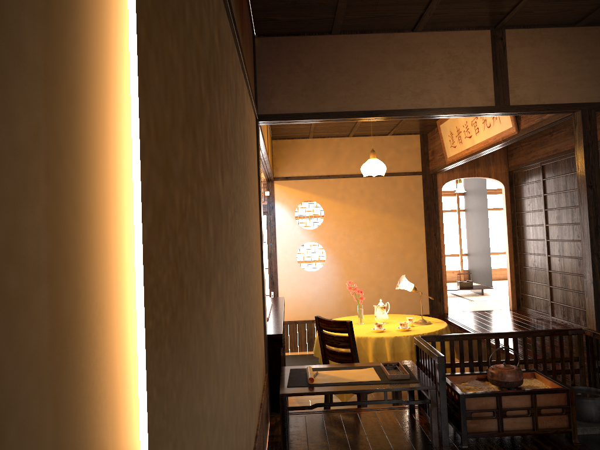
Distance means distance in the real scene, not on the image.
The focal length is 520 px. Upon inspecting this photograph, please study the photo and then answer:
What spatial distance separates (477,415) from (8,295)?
2.93 metres

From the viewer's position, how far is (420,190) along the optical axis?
7.50 metres

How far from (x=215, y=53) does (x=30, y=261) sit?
1.11 meters

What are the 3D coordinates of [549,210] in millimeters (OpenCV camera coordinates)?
(3104, 8, 6466)

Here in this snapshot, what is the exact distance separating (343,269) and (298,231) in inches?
32.9

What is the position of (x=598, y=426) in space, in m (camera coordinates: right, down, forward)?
(1.72, 1.24, 2.99)

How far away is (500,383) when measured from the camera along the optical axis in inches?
118

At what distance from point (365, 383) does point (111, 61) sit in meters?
2.63

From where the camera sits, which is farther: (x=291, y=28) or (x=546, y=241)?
(x=546, y=241)

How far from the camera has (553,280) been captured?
644 centimetres

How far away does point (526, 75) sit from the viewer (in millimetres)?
3637

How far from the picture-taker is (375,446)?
293 cm

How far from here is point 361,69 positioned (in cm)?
361

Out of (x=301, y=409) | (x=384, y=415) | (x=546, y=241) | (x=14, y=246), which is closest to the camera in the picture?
(x=14, y=246)

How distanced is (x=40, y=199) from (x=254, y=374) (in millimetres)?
2050

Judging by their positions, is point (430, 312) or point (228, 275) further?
point (430, 312)

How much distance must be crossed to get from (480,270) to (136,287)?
8.91 metres

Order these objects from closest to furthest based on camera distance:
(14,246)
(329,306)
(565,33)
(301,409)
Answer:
(14,246) < (301,409) < (565,33) < (329,306)

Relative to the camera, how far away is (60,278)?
55 centimetres

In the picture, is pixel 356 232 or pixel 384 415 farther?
pixel 356 232

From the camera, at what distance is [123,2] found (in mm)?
838

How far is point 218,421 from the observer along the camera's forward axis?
4.04 feet

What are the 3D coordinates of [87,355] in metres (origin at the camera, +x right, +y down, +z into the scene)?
(-0.25, 0.17, 0.62)
